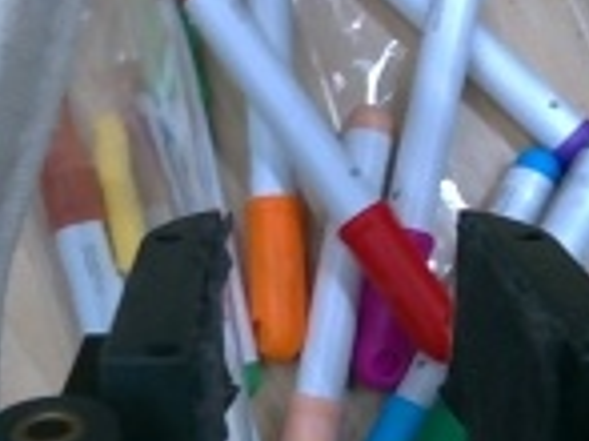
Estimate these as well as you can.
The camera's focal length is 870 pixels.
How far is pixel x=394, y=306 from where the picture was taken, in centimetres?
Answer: Approximately 25.0 centimetres.
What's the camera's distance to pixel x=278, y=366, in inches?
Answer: 10.2 inches, roughly.
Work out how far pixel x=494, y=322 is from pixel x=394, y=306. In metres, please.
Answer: I'd say 0.159 metres.
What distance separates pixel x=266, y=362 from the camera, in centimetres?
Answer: About 25.7 centimetres from the camera.
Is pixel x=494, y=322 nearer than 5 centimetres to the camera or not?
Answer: No
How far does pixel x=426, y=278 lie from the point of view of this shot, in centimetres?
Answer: It's about 24.9 centimetres away.
